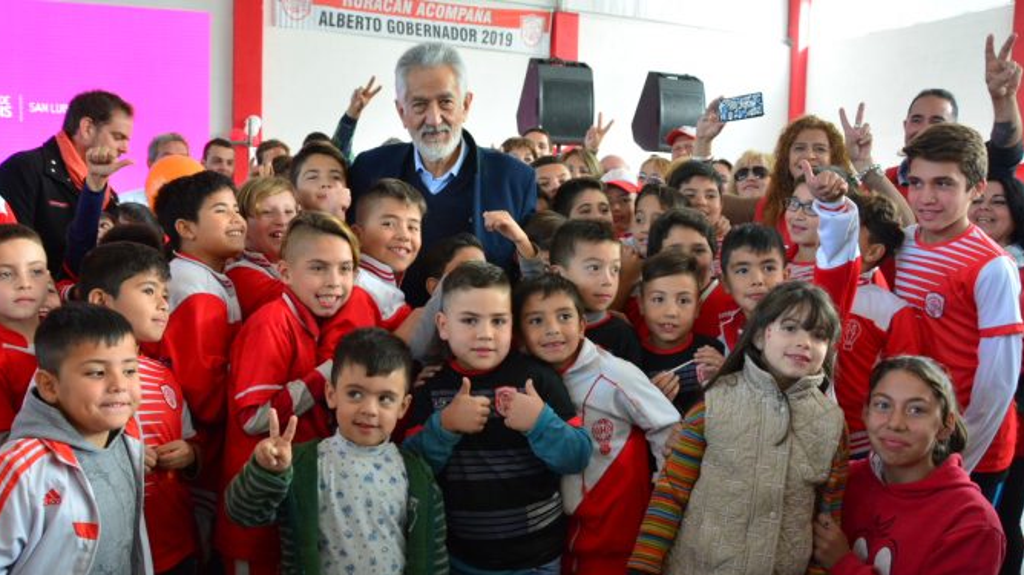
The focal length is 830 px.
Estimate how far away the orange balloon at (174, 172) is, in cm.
375.4
